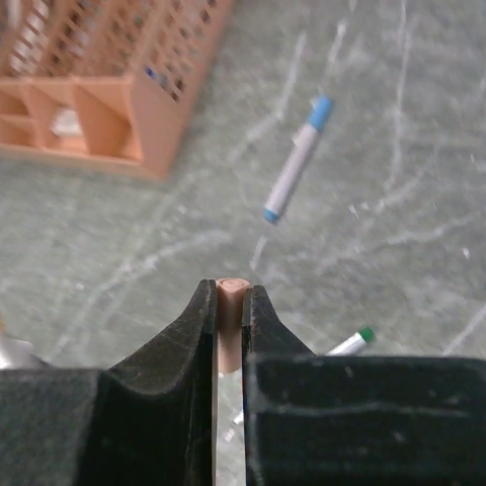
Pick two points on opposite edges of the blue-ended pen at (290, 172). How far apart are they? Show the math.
Real size ≈ 12.5 cm
Opposite edges: (268, 220), (326, 97)
Size in pixels = √((326 − 268)² + (220 − 97)²) = 136 px
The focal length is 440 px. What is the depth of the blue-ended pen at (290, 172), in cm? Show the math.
Distance from the camera = focal length × real size / size in pixels = 440 × 12.5 / 136 = 40.4 cm
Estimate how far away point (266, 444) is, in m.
0.03
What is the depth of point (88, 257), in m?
0.48
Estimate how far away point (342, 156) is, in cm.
38.3
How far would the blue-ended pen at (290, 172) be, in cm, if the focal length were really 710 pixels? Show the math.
Distance from the camera = focal length × real size / size in pixels = 710 × 12.5 / 136 = 65.3 cm
